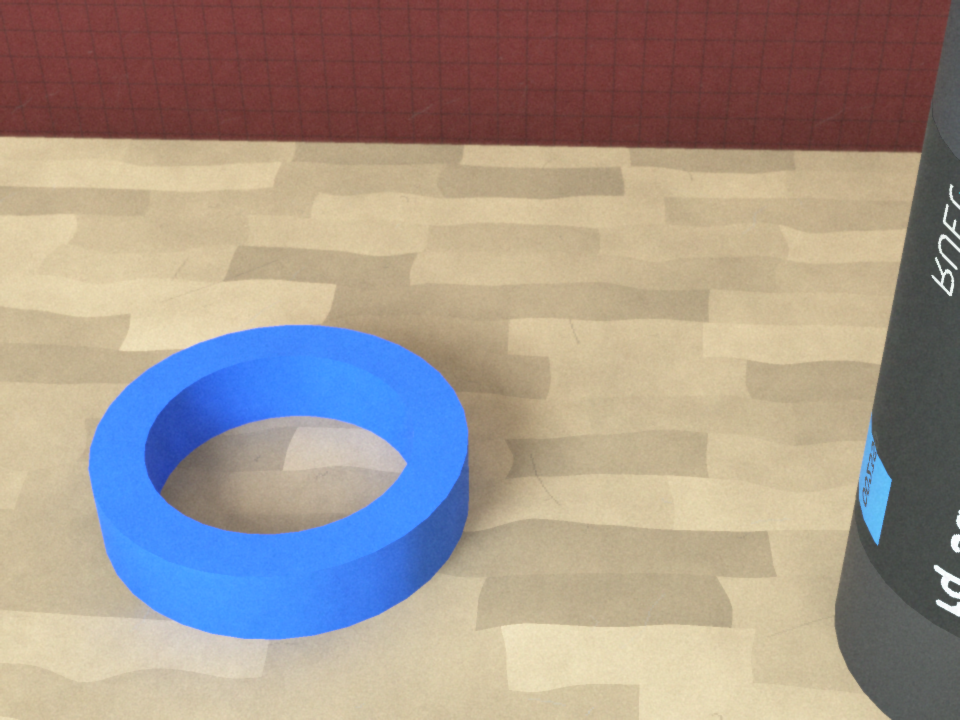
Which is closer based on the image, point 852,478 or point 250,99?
point 852,478

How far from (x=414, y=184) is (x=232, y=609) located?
22.8 centimetres

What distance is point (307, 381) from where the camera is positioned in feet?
1.58

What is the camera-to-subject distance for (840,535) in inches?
17.58

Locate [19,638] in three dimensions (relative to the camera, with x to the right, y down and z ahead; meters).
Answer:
(-0.123, 0.074, 0.419)

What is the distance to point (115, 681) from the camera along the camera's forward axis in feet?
1.34

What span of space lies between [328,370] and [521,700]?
126 millimetres

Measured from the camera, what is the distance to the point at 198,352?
47.6 centimetres

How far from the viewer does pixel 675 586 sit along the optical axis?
1.417 ft

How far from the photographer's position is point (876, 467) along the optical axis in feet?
1.22

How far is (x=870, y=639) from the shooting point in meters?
0.39

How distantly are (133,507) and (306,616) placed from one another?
5.6 cm

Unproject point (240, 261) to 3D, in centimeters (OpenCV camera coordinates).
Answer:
(-8.5, -3.5, 55.5)

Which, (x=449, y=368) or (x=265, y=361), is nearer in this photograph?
(x=265, y=361)

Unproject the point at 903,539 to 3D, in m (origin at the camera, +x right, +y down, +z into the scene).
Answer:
(0.099, 0.042, 0.366)

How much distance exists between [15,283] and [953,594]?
338 millimetres

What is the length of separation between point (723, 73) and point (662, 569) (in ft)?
1.66

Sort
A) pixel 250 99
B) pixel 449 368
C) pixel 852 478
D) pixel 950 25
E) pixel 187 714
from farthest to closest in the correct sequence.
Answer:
pixel 250 99
pixel 449 368
pixel 852 478
pixel 187 714
pixel 950 25

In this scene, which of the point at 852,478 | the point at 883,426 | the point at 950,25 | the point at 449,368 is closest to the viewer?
the point at 950,25

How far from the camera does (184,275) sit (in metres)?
0.55

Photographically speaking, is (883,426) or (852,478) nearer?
(883,426)

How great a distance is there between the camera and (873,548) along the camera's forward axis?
380 millimetres

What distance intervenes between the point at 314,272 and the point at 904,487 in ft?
0.83
